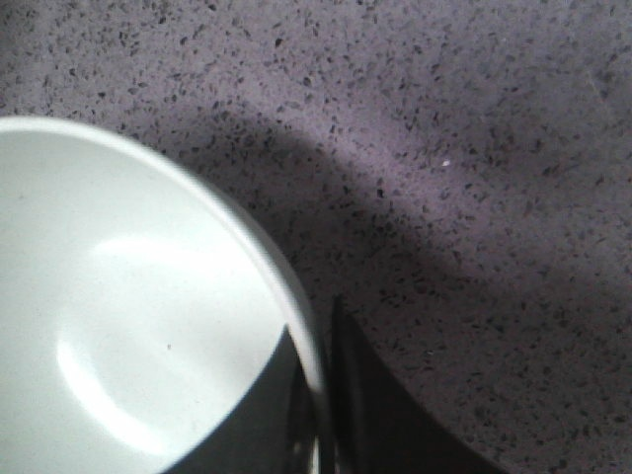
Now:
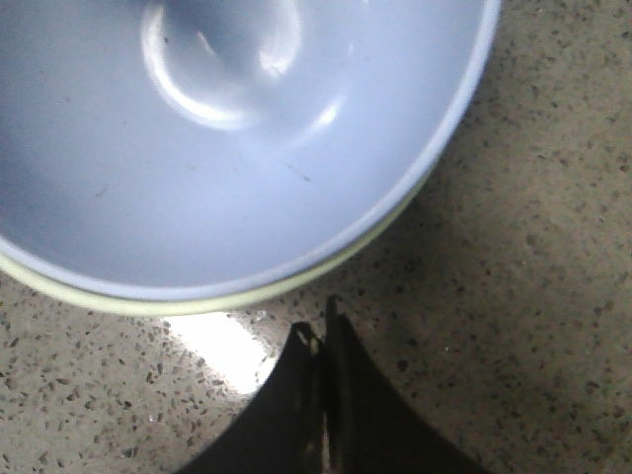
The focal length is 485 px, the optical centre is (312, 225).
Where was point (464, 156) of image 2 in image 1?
[398, 339]
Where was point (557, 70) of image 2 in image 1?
[477, 228]
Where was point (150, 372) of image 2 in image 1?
out of view
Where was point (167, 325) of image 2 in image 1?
out of view
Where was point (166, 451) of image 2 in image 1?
out of view
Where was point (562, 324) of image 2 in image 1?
out of view
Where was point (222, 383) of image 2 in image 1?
out of view
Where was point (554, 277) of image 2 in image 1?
[505, 446]
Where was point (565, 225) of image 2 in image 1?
[509, 393]
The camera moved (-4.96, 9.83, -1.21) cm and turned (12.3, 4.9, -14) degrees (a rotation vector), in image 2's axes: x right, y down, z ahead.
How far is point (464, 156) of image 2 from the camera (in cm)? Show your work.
Same point in image 1: (398, 339)
Lens distortion: small
With the camera's turn undone = (398, 339) rotated by (-12.3, -4.9, 14) degrees = (316, 468)
Disparity in y = 468 - 156 = 312 px
Pixels from centre = 468 - 225 = 243 px
Depth = (focal length * move down - pixels from centre * move ahead) / disparity = (485 * 9.83 - 243 * (-1.21)) / 312 = (4767.55 - (-294.03)) / 312 = 5061.58 / 312 = 16.2 cm
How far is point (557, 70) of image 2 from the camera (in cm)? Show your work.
Same point in image 1: (477, 228)
Lens distortion: small
With the camera's turn undone = (477, 228) rotated by (-12.3, -4.9, 14) degrees = (418, 367)
Disparity in y = 367 - 70 = 297 px
Pixels from centre = 367 - 225 = 142 px
Depth = (focal length * move down - pixels from centre * move ahead) / disparity = (485 * 9.83 - 142 * (-1.21)) / 297 = (4767.55 - (-171.82)) / 297 = 4939.37 / 297 = 16.6 cm
